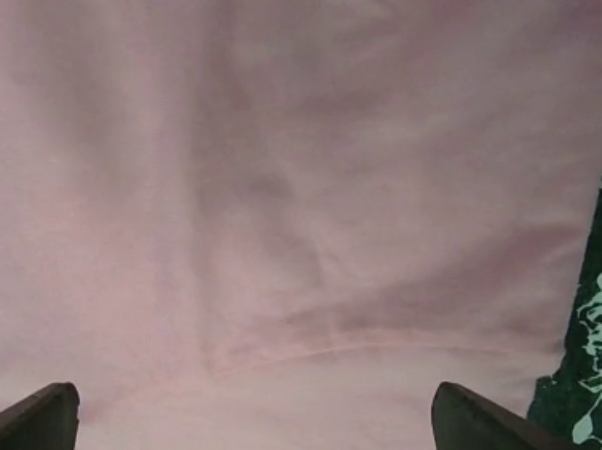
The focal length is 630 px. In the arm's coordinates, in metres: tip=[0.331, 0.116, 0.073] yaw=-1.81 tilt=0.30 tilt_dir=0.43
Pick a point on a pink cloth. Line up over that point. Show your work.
Pink cloth: at (251, 184)
Spot straight below the gripper: (292, 262)
Gap right in the picture ≈ -0.012 m
Gap up in the picture ≈ 0.026 m
Picture right, in the arm's axes = (cos(yaw), sin(yaw)) = (cos(-1.81), sin(-1.81)) = (-0.237, -0.972)
Picture up, in the arm's axes = (-sin(yaw), cos(yaw)) = (0.972, -0.237)
Move = gap right · picture right + gap up · picture up = -0.012 · (-0.237, -0.972) + 0.026 · (0.972, -0.237) = (0.028, 0.006) m
New position = tip + move = (0.331, 0.116) + (0.028, 0.006) = (0.359, 0.122) m
Length of the move = √(0.028² + 0.006²) = 0.029 m
Already lined up (within 0.02 m)? 0.029 ≥ 0.02, so no
